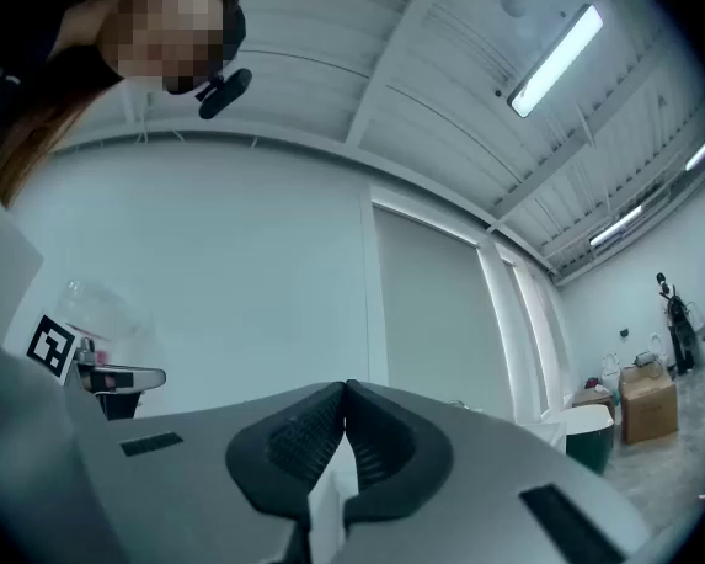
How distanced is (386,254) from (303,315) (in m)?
0.887

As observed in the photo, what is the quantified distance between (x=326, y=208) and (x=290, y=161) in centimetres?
55.1

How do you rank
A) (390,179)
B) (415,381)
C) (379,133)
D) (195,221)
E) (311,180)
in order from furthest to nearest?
1. (390,179)
2. (379,133)
3. (311,180)
4. (415,381)
5. (195,221)

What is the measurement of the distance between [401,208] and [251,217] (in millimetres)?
1354

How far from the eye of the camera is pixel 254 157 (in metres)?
1.120

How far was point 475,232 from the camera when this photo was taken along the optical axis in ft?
6.650

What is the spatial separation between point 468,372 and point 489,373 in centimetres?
33.9

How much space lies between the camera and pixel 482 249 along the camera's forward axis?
7.165ft

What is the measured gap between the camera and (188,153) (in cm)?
91.5

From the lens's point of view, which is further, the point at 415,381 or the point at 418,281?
the point at 418,281

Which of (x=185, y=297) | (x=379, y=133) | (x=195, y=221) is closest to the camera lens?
(x=185, y=297)

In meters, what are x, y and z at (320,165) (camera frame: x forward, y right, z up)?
(1.342, -0.248, 0.937)

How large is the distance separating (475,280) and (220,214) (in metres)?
2.332

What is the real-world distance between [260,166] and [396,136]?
119.4 cm

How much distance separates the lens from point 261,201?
962 mm

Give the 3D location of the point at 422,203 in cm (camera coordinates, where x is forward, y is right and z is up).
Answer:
(168.8, 68.6, 76.0)

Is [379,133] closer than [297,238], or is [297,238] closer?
[297,238]

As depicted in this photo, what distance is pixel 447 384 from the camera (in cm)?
112.9

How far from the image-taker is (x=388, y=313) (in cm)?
117.9

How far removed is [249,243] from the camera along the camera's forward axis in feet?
2.682

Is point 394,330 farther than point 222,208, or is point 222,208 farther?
point 394,330

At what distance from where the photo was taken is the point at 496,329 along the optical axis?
168.2 centimetres

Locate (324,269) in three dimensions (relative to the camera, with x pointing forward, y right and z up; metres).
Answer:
(0.919, -0.141, 0.065)
